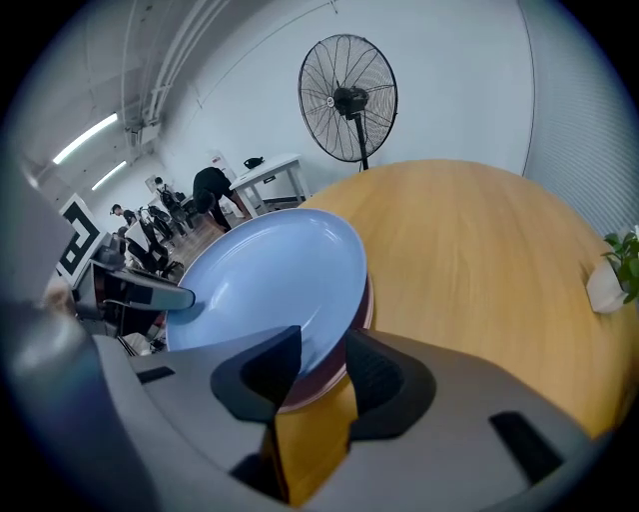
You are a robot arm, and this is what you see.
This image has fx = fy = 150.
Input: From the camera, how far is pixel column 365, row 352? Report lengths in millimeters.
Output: 70 mm
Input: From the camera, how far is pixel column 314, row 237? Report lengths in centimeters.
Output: 17.7 cm
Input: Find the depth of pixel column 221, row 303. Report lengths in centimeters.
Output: 16.1 cm
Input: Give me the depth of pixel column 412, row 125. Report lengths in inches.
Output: 36.8 in
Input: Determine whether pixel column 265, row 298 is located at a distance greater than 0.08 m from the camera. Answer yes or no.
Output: yes
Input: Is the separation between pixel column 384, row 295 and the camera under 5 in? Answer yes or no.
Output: no
